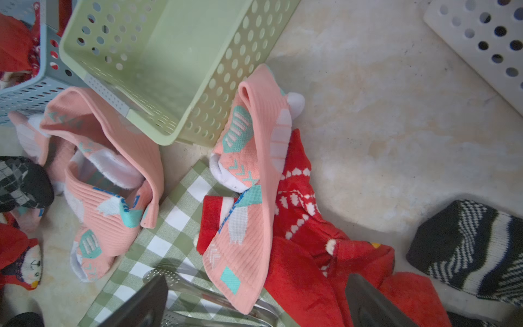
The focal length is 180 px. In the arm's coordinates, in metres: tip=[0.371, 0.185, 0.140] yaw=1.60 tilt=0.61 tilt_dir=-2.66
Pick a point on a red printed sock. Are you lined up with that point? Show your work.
Red printed sock: pixel (305, 226)
Going straight down, the gripper lands at: (285, 237)
Gap right in the picture ≈ 0.018 m
Gap up in the picture ≈ 0.005 m
Picture right, in the arm's axes = (cos(yaw), sin(yaw)) = (cos(1.60), sin(1.60)) = (-0.029, 1.000)
Picture up, in the arm's axes = (-sin(yaw), cos(yaw)) = (-1.000, -0.029)
Move = gap right × picture right + gap up × picture up = 0.018 × (-0.029, 1.000) + 0.005 × (-1.000, -0.029) = (-0.006, 0.018) m
New position = tip + move = (0.371, 0.185) + (-0.006, 0.018) = (0.365, 0.203) m
Length of the move = √((-0.006)² + 0.018²) = 0.019 m
Lined up (within 0.02 m)? 0.019 < 0.02, so yes
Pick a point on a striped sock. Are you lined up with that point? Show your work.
Striped sock: pixel (467, 249)
Going straight down, the gripper lands at: (285, 237)
Gap right in the picture ≈ 0.155 m
Gap up in the picture ≈ -0.004 m
Picture right, in the arm's axes = (cos(yaw), sin(yaw)) = (cos(1.60), sin(1.60)) = (-0.029, 1.000)
Picture up, in the arm's axes = (-sin(yaw), cos(yaw)) = (-1.000, -0.029)
Move = gap right × picture right + gap up × picture up = 0.155 × (-0.029, 1.000) + (-0.004) × (-1.000, -0.029) = (0.000, 0.155) m
New position = tip + move = (0.371, 0.185) + (0.000, 0.155) = (0.371, 0.340) m
Length of the move = √(0.000² + 0.155²) = 0.155 m
Lined up (within 0.02 m)? 0.155 ≥ 0.02, so no
